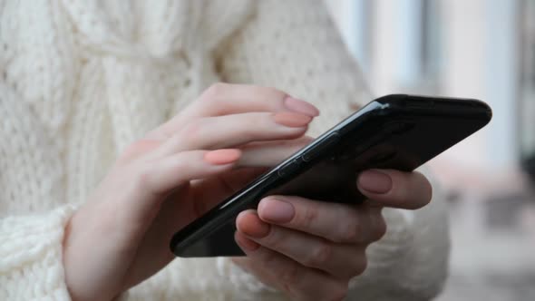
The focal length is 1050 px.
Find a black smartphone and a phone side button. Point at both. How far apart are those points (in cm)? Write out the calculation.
Black smartphone: at (342, 162), depth ≈ 46.2 cm
Phone side button: at (321, 147), depth ≈ 44.9 cm
Gap across the image ≈ 1.2 cm
Depth gap = 46.2 − 44.9 = 1.3 cm
Straight-line distance = √(gap across the image² + depth gap²) = √(1.2² + 1.3²) = 1.8 cm
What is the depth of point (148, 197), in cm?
49.5
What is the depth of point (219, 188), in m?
0.561
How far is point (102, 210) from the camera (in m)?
0.515
